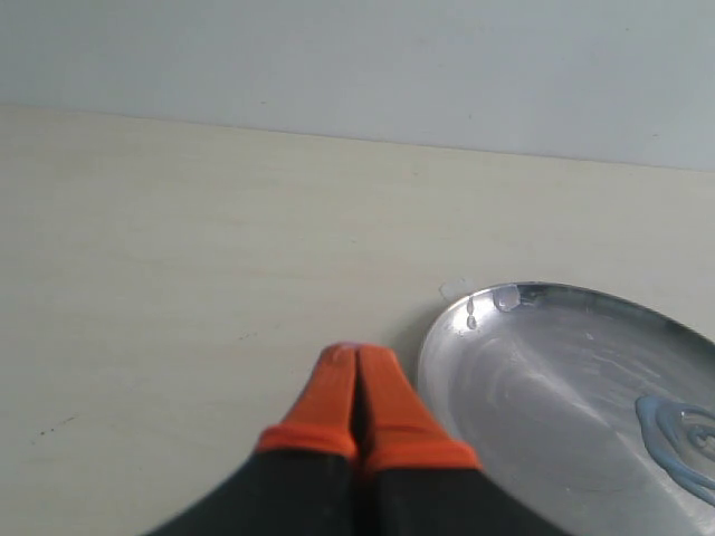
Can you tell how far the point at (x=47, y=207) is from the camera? Around 46.1 centimetres
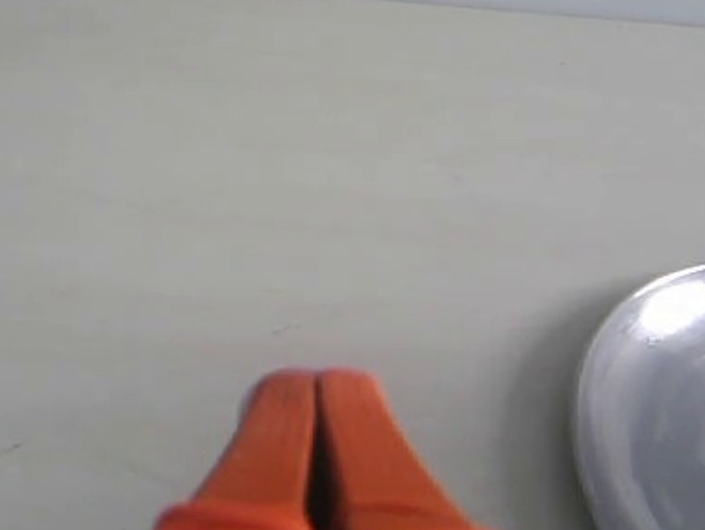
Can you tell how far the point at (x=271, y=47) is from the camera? Around 57.1 centimetres
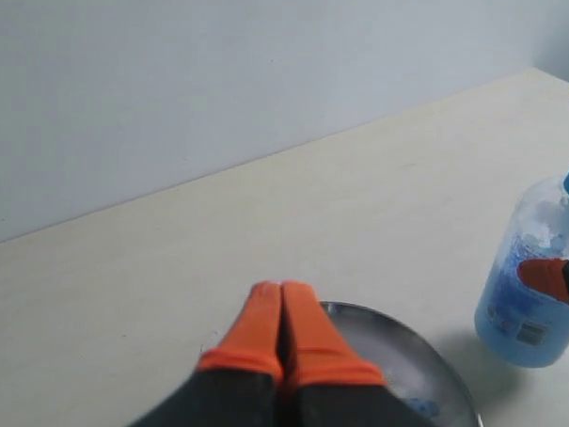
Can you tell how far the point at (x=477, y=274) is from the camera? Around 57.3 centimetres
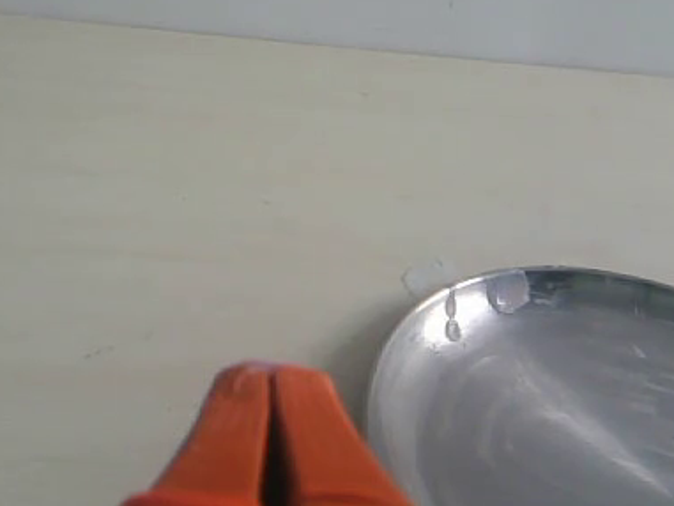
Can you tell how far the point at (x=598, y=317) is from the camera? Around 43.8 centimetres
